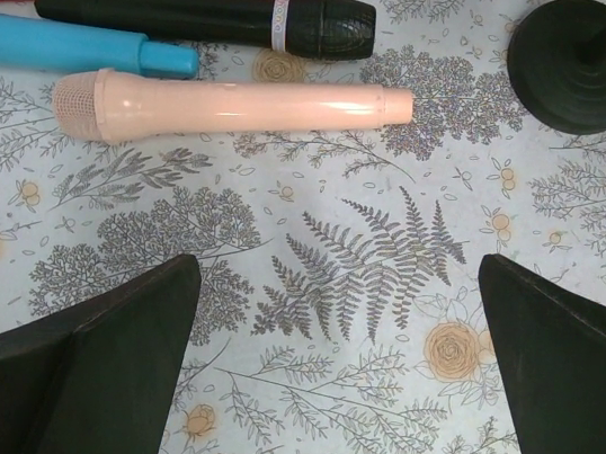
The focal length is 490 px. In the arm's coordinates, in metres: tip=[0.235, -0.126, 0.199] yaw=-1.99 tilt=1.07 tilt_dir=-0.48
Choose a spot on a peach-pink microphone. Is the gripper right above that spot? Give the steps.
Peach-pink microphone: at (116, 106)
Spot straight below the gripper: (316, 279)
Gap right in the picture ≈ -0.127 m
Gap up in the picture ≈ 0.103 m
Picture right, in the arm's axes = (cos(yaw), sin(yaw)) = (cos(-1.99), sin(-1.99)) = (-0.407, -0.913)
Picture up, in the arm's axes = (-sin(yaw), cos(yaw)) = (0.913, -0.407)
Move = gap right × picture right + gap up × picture up = -0.127 × (-0.407, -0.913) + 0.103 × (0.913, -0.407) = (0.146, 0.074) m
New position = tip + move = (0.235, -0.126) + (0.146, 0.074) = (0.381, -0.052) m
Distance to move = √(0.146² + 0.074²) = 0.164 m
Lined up (within 0.02 m)? 0.164 ≥ 0.02, so no
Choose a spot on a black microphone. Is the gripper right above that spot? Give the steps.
Black microphone: at (309, 25)
Spot straight below the gripper: (316, 279)
Gap right in the picture ≈ -0.009 m
Gap up in the picture ≈ 0.167 m
Picture right, in the arm's axes = (cos(yaw), sin(yaw)) = (cos(-1.99), sin(-1.99)) = (-0.407, -0.913)
Picture up, in the arm's axes = (-sin(yaw), cos(yaw)) = (0.913, -0.407)
Move = gap right × picture right + gap up × picture up = -0.009 × (-0.407, -0.913) + 0.167 × (0.913, -0.407) = (0.156, -0.060) m
New position = tip + move = (0.235, -0.126) + (0.156, -0.060) = (0.391, -0.186) m
Distance to move = √(0.156² + (-0.060)²) = 0.167 m
Lined up (within 0.02 m)? 0.167 ≥ 0.02, so no
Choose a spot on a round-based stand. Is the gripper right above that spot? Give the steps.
Round-based stand: at (577, 95)
Spot straight below the gripper: (316, 279)
Gap right in the picture ≈ 0.190 m
Gap up in the picture ≈ 0.135 m
Picture right, in the arm's axes = (cos(yaw), sin(yaw)) = (cos(-1.99), sin(-1.99)) = (-0.407, -0.913)
Picture up, in the arm's axes = (-sin(yaw), cos(yaw)) = (0.913, -0.407)
Move = gap right × picture right + gap up × picture up = 0.190 × (-0.407, -0.913) + 0.135 × (0.913, -0.407) = (0.046, -0.228) m
New position = tip + move = (0.235, -0.126) + (0.046, -0.228) = (0.281, -0.354) m
Distance to move = √(0.046² + (-0.228)²) = 0.233 m
Lined up (within 0.02 m)? 0.233 ≥ 0.02, so no
